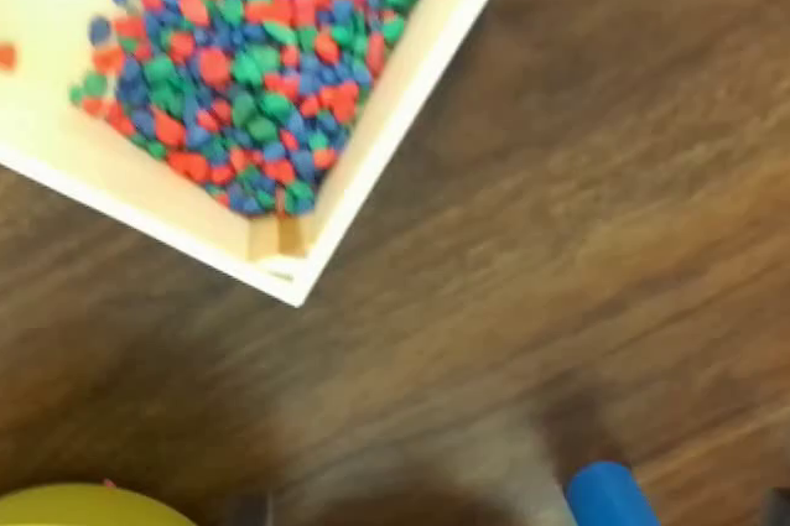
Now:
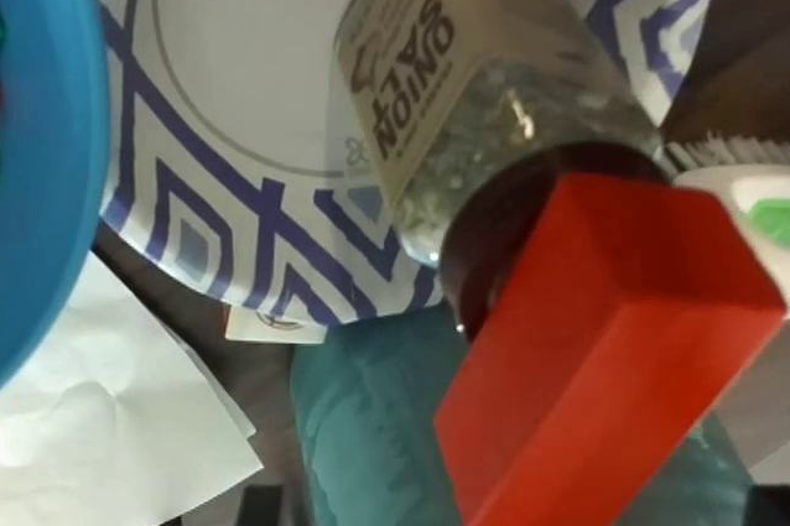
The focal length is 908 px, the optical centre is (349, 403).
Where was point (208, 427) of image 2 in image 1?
out of view
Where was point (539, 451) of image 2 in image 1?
out of view
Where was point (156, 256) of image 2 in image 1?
out of view
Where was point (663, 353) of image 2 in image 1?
out of view
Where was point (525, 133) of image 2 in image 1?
out of view
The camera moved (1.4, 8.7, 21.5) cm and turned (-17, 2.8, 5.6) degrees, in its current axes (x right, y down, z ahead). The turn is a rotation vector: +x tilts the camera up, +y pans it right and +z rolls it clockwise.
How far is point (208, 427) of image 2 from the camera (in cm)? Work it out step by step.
Match in image 1: out of view, so can't triangulate
Depth by eye ≈ 31.6 cm
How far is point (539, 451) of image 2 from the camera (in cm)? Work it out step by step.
Match in image 1: out of view, so can't triangulate
Depth by eye ≈ 14.7 cm
